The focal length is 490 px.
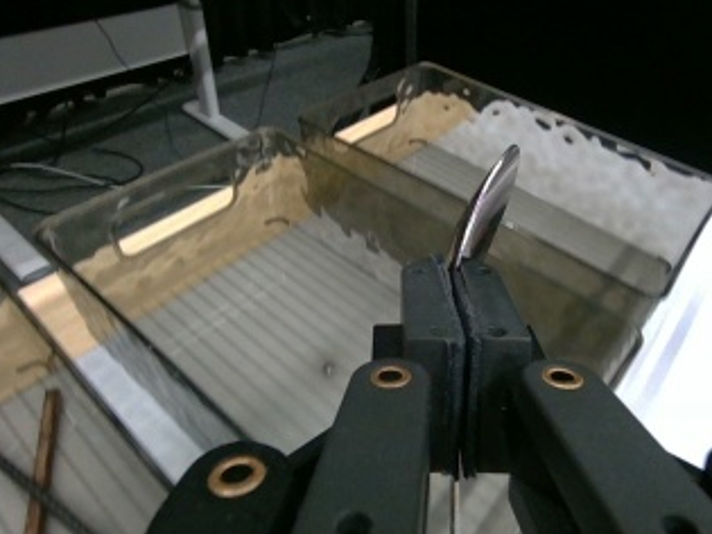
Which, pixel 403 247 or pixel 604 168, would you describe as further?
pixel 604 168

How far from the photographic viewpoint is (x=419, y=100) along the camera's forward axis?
1.448 ft

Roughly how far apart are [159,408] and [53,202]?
1.398 meters

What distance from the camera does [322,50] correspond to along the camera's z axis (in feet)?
7.491

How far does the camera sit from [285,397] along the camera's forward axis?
0.274 meters

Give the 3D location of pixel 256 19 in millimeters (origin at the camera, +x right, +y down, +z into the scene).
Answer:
(-426, -1075, 2169)

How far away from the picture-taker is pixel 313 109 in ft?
1.193

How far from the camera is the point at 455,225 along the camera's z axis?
27.2cm

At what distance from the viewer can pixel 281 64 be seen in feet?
7.068

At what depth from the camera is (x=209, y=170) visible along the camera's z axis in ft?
1.038

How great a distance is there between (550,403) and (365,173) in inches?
10.56

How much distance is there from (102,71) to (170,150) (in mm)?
280

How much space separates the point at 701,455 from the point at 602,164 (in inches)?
8.49

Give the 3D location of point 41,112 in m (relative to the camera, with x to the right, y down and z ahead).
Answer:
(-1.046, -0.519, 1.740)

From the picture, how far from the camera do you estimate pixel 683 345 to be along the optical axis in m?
0.306

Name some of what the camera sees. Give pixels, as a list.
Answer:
- metal utensil [484,207]

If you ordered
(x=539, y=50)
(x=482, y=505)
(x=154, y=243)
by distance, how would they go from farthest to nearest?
(x=539, y=50) > (x=154, y=243) > (x=482, y=505)
